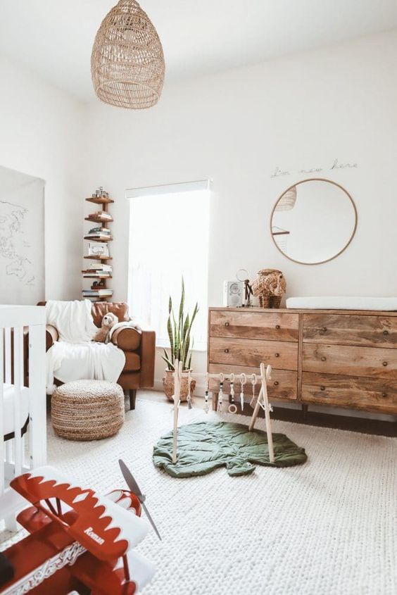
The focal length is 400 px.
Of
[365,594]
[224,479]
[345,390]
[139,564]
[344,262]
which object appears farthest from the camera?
[344,262]

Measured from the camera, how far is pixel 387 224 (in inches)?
120

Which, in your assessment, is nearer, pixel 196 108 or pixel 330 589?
pixel 330 589

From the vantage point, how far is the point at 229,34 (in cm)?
311

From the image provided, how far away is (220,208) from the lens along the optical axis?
368cm

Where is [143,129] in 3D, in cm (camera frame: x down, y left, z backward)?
(-172, 57, -406)

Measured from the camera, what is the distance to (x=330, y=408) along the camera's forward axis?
3244 mm

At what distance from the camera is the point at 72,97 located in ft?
13.8

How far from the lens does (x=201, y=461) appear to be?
218 cm

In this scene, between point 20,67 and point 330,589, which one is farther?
point 20,67

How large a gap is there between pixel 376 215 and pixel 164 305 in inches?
81.7

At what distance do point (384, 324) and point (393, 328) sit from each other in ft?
0.18

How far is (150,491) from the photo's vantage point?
6.15 ft

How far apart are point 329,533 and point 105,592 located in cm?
102

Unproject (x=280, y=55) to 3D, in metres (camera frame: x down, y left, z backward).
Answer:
(-2.08, -0.71, -3.41)

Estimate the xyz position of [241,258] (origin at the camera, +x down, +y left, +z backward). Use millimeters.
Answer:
(-357, -392, -3584)

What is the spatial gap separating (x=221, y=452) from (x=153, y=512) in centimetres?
69

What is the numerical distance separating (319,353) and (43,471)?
202 centimetres

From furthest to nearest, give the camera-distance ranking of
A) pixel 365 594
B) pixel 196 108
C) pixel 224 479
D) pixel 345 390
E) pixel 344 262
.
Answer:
pixel 196 108
pixel 344 262
pixel 345 390
pixel 224 479
pixel 365 594

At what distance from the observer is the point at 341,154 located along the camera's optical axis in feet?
10.5

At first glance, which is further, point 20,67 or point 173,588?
point 20,67

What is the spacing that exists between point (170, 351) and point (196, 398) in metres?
0.51

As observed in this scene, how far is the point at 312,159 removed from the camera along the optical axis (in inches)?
130
